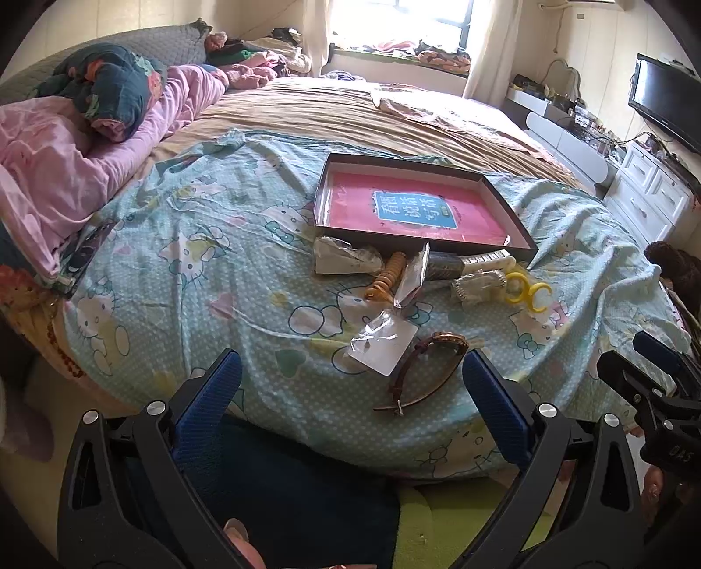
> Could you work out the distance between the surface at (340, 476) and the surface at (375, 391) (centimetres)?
The surface at (340, 476) and the surface at (375, 391) are 8.6 cm apart.
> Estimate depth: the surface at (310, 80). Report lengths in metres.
The surface at (310, 80) has a depth from the camera of 1.342 m.
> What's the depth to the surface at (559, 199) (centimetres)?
The camera is separated from the surface at (559, 199) by 50.1 cm.
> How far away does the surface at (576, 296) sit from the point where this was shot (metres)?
The distance between the lens and the surface at (576, 296) is 0.292 m.
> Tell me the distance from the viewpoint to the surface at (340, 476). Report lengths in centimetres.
The surface at (340, 476) appears at a camera distance of 19.1 cm.
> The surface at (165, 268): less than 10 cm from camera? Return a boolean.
False
